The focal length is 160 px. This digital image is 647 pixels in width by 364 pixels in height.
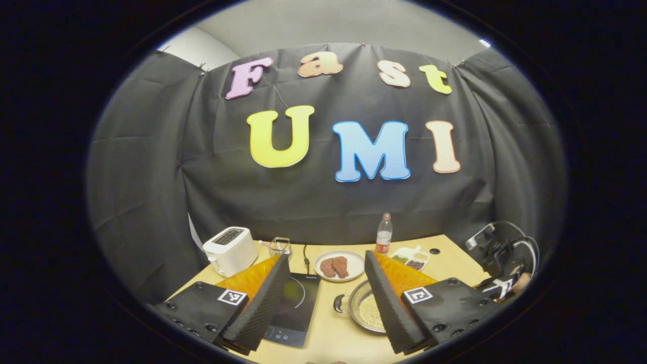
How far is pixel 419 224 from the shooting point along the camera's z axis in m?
0.712

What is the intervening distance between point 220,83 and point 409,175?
1.235m

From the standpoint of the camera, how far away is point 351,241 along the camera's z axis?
2.527 feet

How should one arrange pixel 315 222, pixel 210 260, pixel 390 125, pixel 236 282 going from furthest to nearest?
1. pixel 315 222
2. pixel 390 125
3. pixel 210 260
4. pixel 236 282

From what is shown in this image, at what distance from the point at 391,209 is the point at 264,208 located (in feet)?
2.034

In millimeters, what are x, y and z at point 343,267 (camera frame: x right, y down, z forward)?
(80, 367, 553)

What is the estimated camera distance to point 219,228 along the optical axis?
2.551 ft

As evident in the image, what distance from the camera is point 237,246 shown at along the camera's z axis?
499 mm

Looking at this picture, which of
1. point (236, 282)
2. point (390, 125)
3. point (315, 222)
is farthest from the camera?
point (315, 222)

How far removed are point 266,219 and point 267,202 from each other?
0.101 meters

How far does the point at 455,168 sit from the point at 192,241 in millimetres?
1600

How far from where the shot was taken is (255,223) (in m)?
0.776

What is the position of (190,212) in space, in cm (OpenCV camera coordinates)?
(-80.5, 19.4, 72.2)

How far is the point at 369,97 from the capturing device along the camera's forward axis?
0.645 m

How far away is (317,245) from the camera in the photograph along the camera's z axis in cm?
76.2

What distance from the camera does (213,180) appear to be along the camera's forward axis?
0.739m

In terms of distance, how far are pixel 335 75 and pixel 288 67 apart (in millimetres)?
276

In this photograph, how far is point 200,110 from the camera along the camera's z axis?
0.670 meters

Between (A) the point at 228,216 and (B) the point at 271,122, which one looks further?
(A) the point at 228,216

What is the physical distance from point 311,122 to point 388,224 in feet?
1.976

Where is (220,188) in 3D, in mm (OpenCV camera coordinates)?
(-551, 24, 745)

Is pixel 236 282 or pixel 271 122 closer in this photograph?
pixel 236 282

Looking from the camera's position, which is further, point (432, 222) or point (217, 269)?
point (432, 222)
